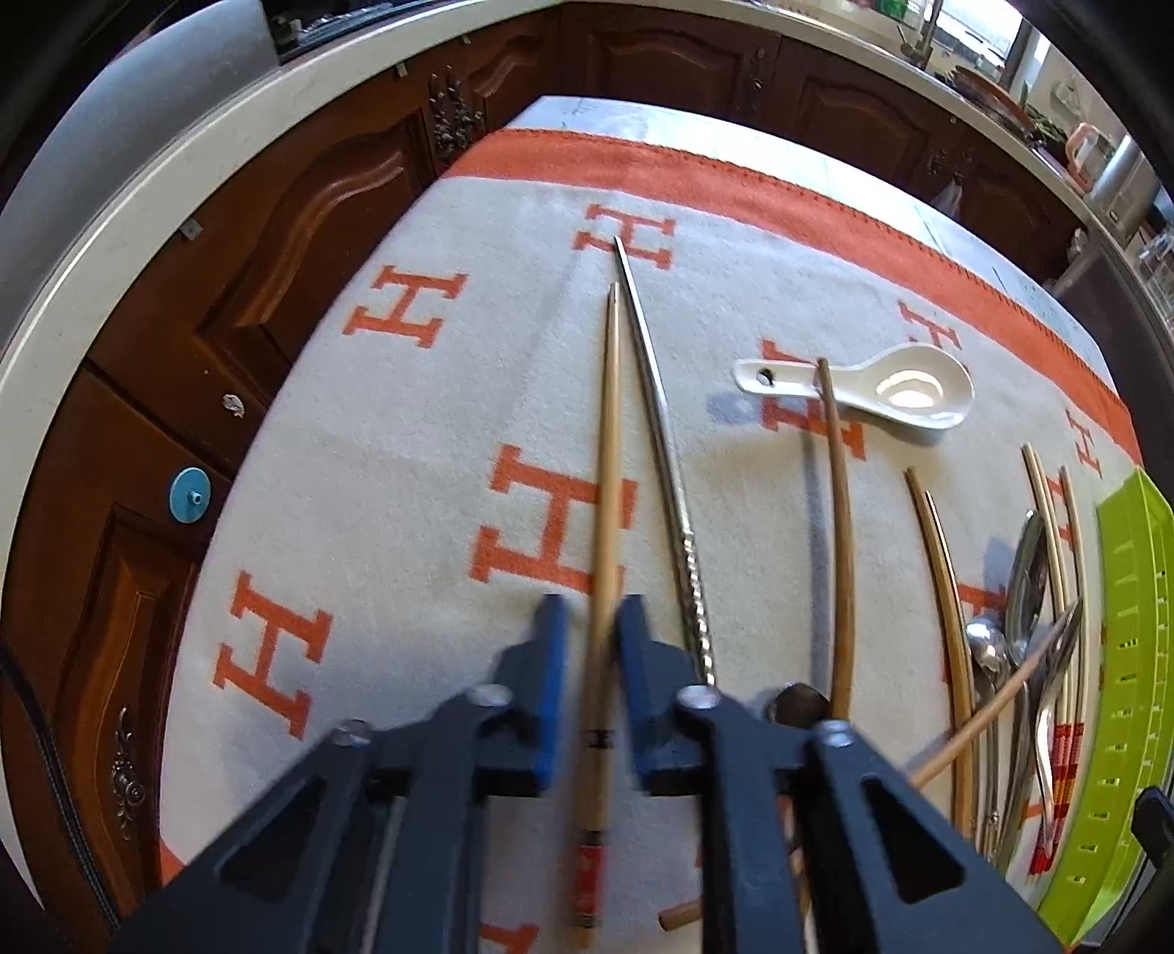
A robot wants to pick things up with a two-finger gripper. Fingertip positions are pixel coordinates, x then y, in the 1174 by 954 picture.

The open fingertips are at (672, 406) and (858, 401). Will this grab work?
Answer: Yes

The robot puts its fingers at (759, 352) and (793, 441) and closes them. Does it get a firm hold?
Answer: Yes

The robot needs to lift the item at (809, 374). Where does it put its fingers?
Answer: [[756, 357], [790, 437]]

